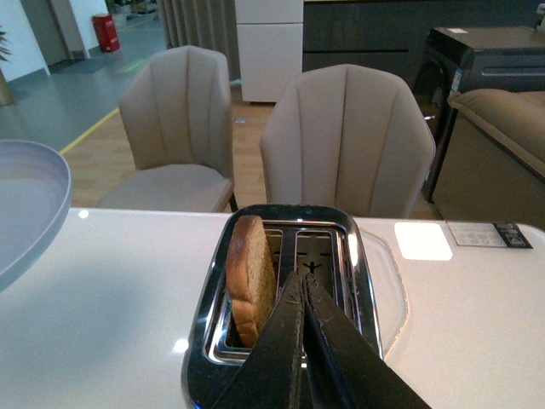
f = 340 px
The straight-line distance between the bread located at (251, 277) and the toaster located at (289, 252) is 2.8 inches.
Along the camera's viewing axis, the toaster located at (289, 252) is 13.8 inches out.
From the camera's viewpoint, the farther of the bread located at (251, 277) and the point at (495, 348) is the point at (495, 348).
